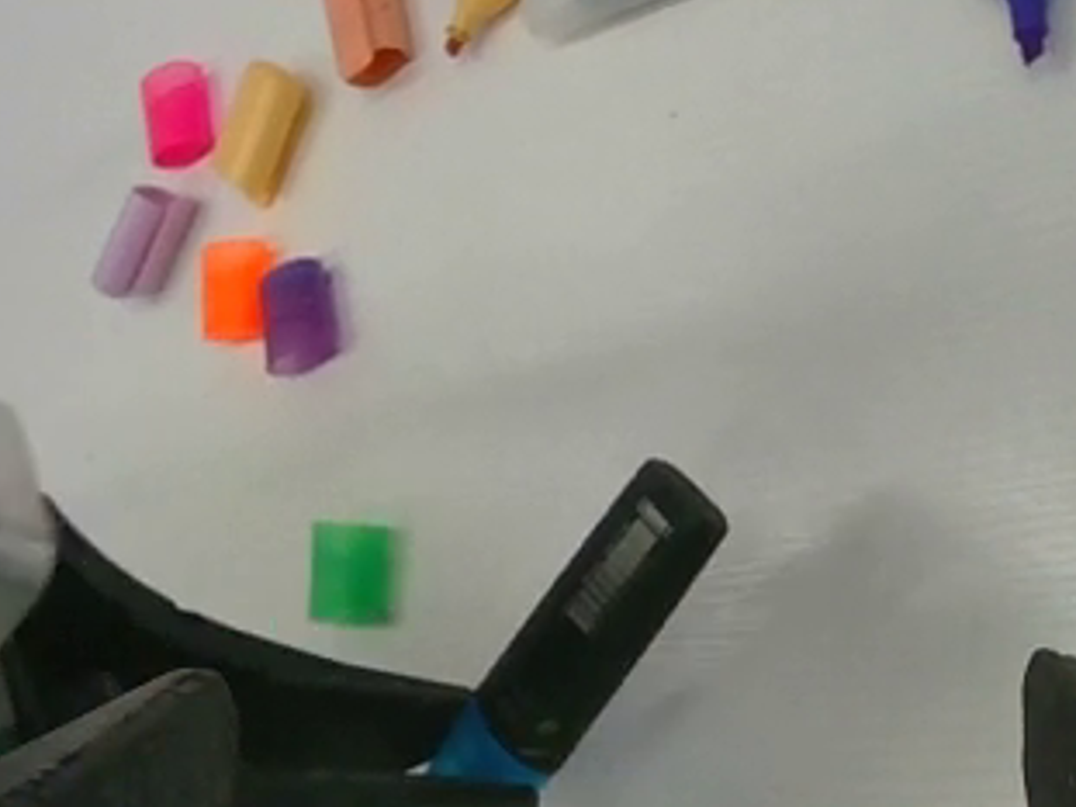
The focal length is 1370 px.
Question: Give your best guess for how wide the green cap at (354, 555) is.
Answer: I'd estimate 26 millimetres.

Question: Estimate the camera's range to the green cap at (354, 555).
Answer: Approximately 403 millimetres.

